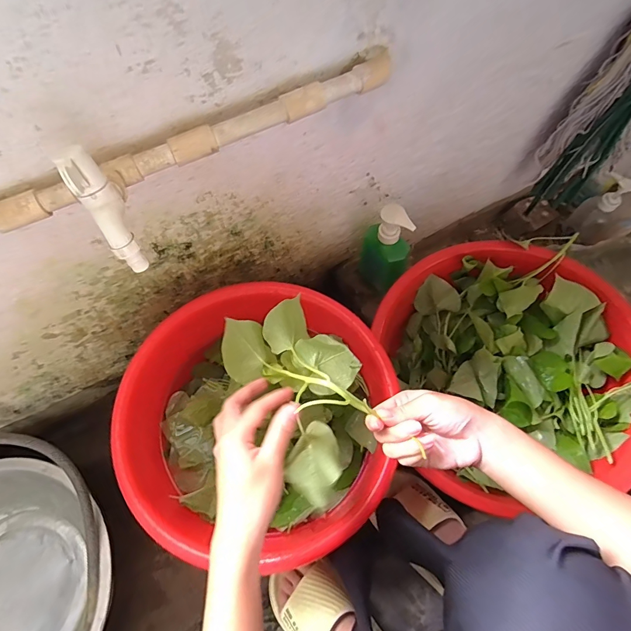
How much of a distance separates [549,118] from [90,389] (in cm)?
102.3

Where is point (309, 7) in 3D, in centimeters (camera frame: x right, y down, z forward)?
(-0.6, -27.7, 33.8)

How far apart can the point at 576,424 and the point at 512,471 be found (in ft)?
0.982

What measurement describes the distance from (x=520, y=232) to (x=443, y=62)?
2.010 ft

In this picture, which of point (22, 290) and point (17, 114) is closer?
point (17, 114)

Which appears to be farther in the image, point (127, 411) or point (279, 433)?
point (127, 411)

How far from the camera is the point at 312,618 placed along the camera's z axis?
51.0 centimetres

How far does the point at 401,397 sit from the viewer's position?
35.1 centimetres

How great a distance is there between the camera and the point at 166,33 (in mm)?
304

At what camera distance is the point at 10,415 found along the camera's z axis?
0.673 meters

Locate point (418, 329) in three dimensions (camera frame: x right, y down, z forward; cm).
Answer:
(18.4, 2.6, 67.7)

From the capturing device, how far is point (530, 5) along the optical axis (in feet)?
1.534

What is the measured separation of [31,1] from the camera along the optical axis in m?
0.250

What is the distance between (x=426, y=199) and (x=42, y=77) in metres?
0.629

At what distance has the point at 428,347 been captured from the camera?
2.169 feet

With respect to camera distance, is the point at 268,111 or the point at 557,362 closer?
the point at 268,111

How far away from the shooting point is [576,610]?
20.8cm

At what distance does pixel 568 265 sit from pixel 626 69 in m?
0.287

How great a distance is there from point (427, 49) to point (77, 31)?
347 millimetres

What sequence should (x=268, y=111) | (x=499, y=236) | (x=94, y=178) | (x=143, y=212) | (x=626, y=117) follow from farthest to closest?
(x=499, y=236), (x=626, y=117), (x=143, y=212), (x=268, y=111), (x=94, y=178)

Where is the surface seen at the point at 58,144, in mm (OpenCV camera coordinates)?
(-232, -154, 331)

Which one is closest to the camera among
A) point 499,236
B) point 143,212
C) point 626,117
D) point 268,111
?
point 268,111

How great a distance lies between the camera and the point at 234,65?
35.1cm
